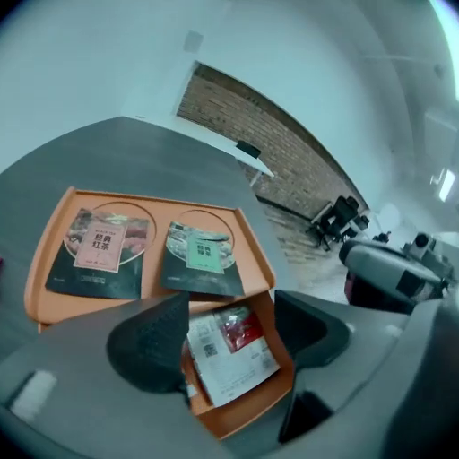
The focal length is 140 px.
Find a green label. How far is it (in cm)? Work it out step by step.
Pixel: (203, 255)
Endpoints: (187, 251), (220, 257)
Apparent size = sqrt((220 - 187)**2 + (257 - 251)**2) = 34 px
Physical size ~ 3.5 cm
Depth = focal length * physical size / apparent size = 140 * 3.5 / 34 = 14.4 cm
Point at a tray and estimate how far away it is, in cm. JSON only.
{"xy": [154, 211], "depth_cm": 14.6}
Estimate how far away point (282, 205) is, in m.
2.40
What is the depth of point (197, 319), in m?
0.14
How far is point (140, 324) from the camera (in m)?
0.04
